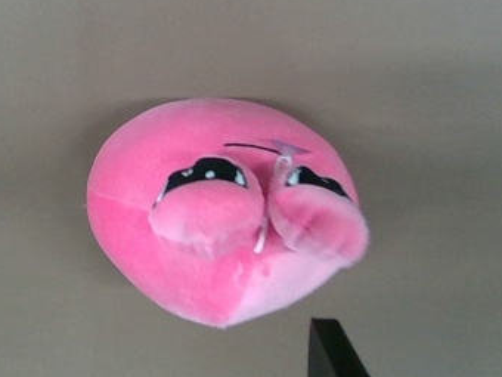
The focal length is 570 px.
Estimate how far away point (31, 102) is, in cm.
44.8
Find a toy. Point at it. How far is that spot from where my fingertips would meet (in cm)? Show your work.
Where the fingertips would meet: pixel (147, 331), depth: about 16.4 cm
Toy: pixel (222, 206), depth: about 26.5 cm
Forward = object depth - fingertip depth = 26.5 - 16.4 = 10.1 cm
Right of the fingertips: about 2.8 cm
Down from the fingertips: about -2.2 cm
Straight-line distance = sqrt(forward^2 + right^2 + down^2) = sqrt(10.1^2 + 2.8^2 + (-2.2)^2) = 10.7 cm
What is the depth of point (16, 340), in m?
0.50
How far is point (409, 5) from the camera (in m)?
0.43
